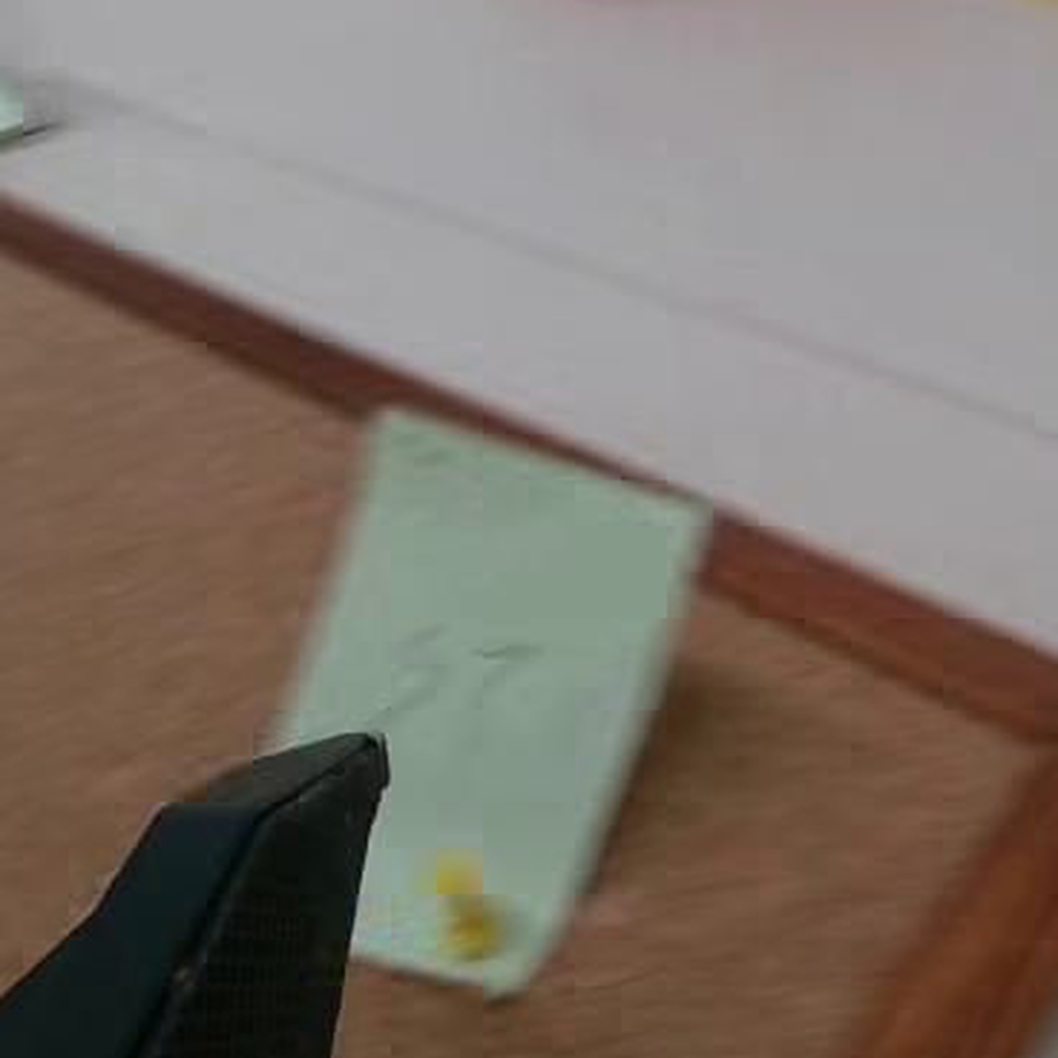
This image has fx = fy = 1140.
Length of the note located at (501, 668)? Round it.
7 centimeters

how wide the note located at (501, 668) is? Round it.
5 centimeters

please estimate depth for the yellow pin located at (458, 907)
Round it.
15 centimeters

